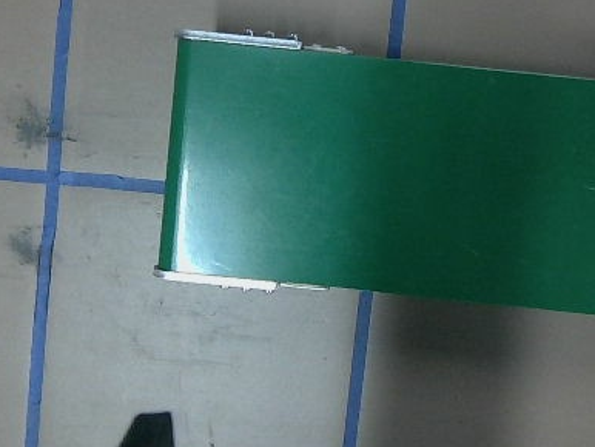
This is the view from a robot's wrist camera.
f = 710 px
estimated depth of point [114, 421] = 22.3 inches
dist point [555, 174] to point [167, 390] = 12.8 inches
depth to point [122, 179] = 21.2 inches
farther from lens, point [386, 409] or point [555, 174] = point [386, 409]
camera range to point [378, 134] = 17.5 inches
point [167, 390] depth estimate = 22.0 inches
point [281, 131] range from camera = 17.6 inches
